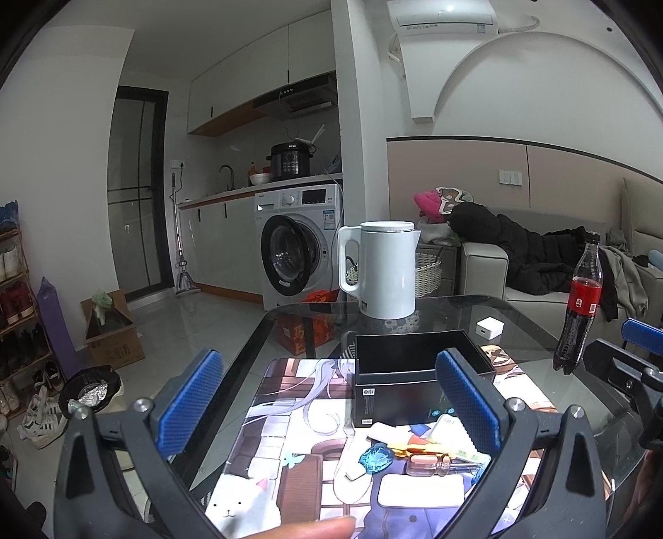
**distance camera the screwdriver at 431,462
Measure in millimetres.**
approx. 186 millimetres

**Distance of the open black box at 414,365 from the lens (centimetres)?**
approx. 37.2 centimetres

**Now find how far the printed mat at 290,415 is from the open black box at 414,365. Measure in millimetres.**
approx. 205 millimetres

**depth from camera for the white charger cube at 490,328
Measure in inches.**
approx. 17.6 inches

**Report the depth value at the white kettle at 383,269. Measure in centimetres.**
approx. 57.1 centimetres

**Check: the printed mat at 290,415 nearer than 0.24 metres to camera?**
nope

